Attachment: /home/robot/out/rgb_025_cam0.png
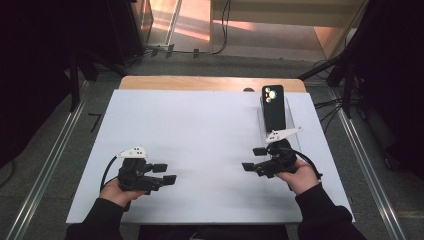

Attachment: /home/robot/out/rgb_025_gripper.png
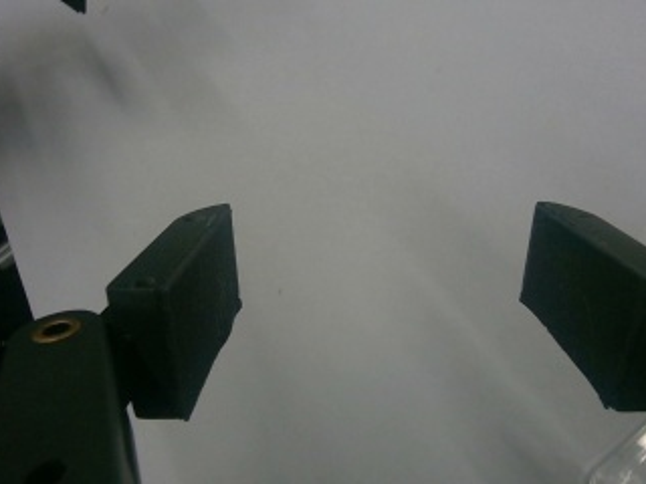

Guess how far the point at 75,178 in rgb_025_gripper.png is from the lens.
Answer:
roughly 28.0 cm
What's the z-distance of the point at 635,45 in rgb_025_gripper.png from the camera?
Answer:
roughly 19.3 cm
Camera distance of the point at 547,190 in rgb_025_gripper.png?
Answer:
roughly 17.8 cm
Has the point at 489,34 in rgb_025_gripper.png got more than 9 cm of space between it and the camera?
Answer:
yes
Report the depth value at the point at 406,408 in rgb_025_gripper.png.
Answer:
roughly 16.2 cm
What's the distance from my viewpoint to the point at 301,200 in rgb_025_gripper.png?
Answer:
roughly 21.7 cm
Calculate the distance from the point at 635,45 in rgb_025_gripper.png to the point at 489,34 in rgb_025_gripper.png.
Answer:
roughly 6.7 cm
